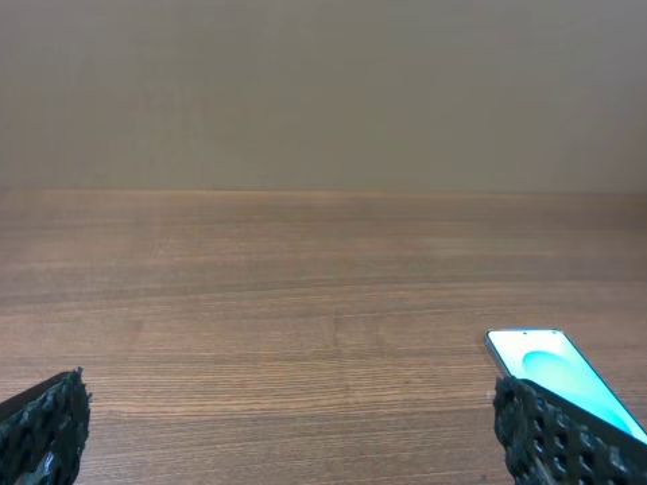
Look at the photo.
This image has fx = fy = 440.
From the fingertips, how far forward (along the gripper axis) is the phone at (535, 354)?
205 mm from the fingertips.
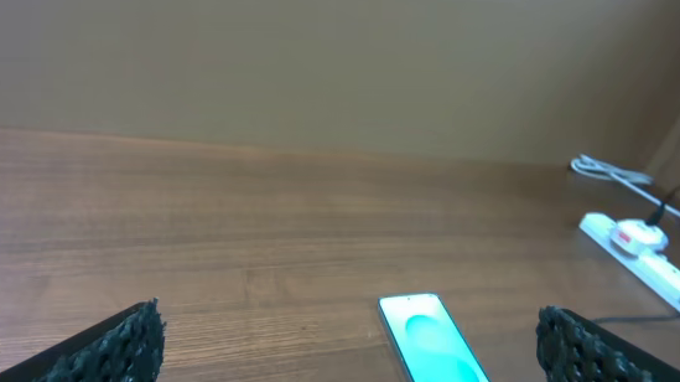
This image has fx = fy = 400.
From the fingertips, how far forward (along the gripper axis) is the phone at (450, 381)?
158 mm from the fingertips.
